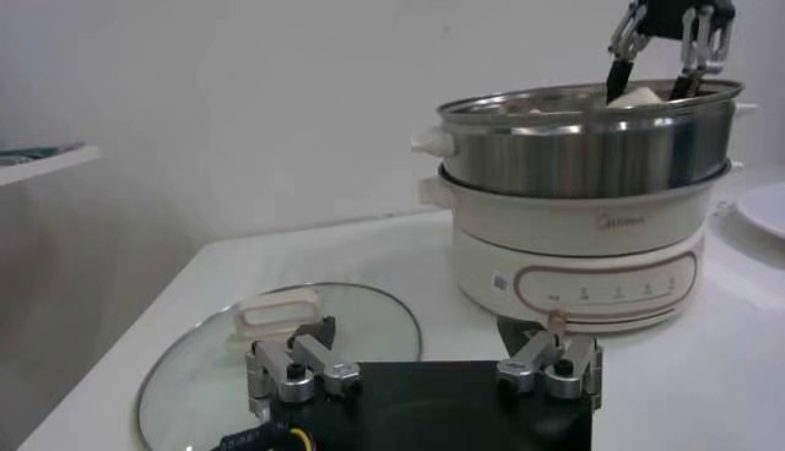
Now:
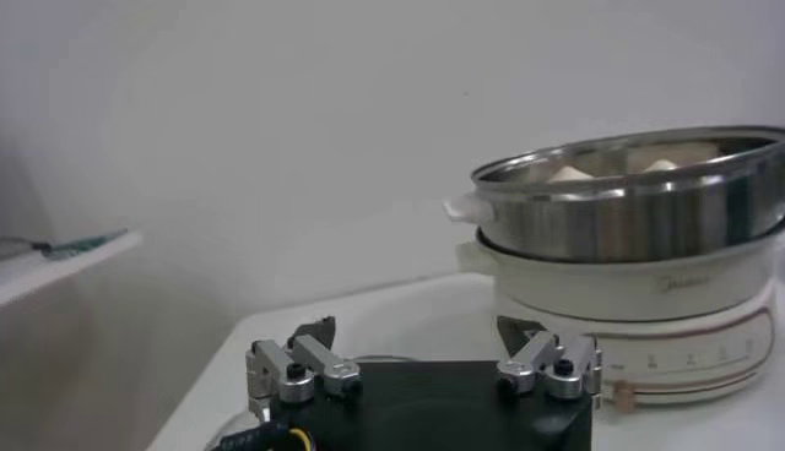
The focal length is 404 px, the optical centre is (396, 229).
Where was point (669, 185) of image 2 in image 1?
[623, 125]
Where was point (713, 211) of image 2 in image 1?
[660, 153]
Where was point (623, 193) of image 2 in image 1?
[580, 129]
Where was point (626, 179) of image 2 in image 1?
[583, 115]
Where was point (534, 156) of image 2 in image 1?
[502, 98]
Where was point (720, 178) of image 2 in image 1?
[670, 121]
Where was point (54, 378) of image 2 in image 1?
[6, 292]
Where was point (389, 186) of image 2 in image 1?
[360, 121]
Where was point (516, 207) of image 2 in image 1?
[478, 140]
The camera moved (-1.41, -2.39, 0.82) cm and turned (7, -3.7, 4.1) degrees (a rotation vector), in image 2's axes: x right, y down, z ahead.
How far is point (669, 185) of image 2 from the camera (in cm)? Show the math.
In image 1: (623, 125)
Lens distortion: small
Without the rotation = (623, 125) rotated by (-7, 3.7, -4.1) degrees = (646, 156)
Disparity in y = 156 − 185 = -29 px
Pixels from centre = 156 − 229 = -73 px
Depth = (focal length × move down − pixels from centre × move ahead) / disparity = (404 × (-2.39) − (-73) × 0.82) / (-29) = (-965.56 − (-59.86)) / (-29) = -905.7 / (-29) = 31.2 cm
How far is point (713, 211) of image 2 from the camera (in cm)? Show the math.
In image 1: (660, 153)
Lens distortion: small
Without the rotation = (660, 153) rotated by (-7, 3.7, -4.1) degrees = (689, 181)
Disparity in y = 181 − 211 = -30 px
Pixels from centre = 181 − 229 = -48 px
Depth = (focal length × move down − pixels from centre × move ahead) / disparity = (404 × (-2.39) − (-48) × 0.82) / (-30) = (-965.56 − (-39.36)) / (-30) = -926.2 / (-30) = 30.9 cm
